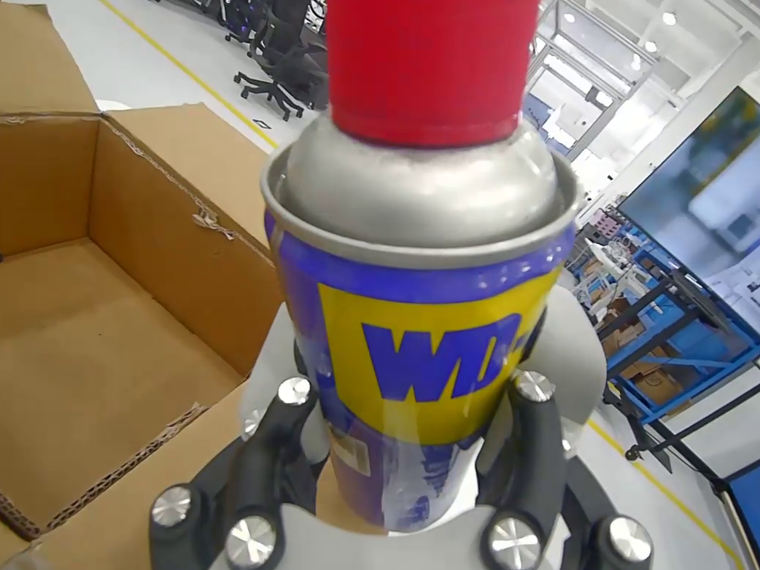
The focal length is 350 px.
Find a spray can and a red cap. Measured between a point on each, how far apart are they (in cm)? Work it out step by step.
Spray can: at (421, 230), depth ≈ 5.7 cm
Red cap: at (430, 17), depth ≈ 4.6 cm
Difference across the image ≈ 2.7 cm
Depth difference = 5.7 − 4.6 = 1.1 cm
Total distance = √(difference across the image² + depth difference²) = √(2.7² + 1.1²) = 2.9 cm
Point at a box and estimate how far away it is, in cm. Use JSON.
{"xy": [109, 281], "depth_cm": 37.7}
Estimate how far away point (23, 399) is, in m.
0.264
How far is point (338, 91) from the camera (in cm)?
5.8
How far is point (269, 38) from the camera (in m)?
2.918
